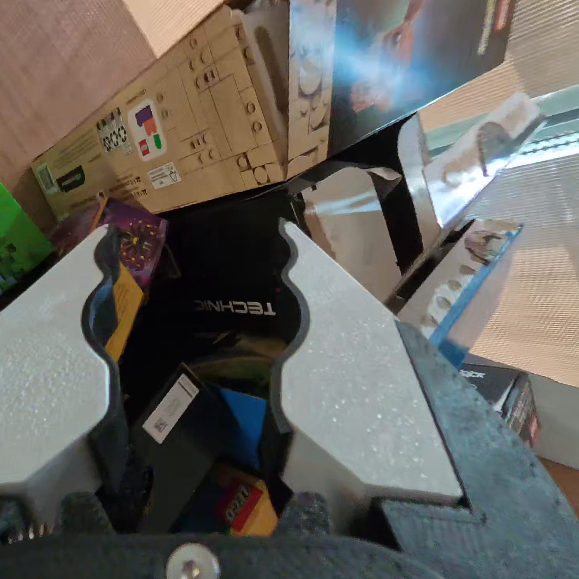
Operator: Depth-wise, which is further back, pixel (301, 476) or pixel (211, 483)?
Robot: pixel (211, 483)
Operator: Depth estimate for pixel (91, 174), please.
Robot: 11.3 inches
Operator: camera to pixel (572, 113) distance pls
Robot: 15.2 inches
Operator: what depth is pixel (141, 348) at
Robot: 13.6 inches
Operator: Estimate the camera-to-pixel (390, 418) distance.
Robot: 3.1 inches
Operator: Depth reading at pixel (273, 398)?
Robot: 3.0 inches
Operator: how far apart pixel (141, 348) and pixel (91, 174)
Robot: 5.7 inches
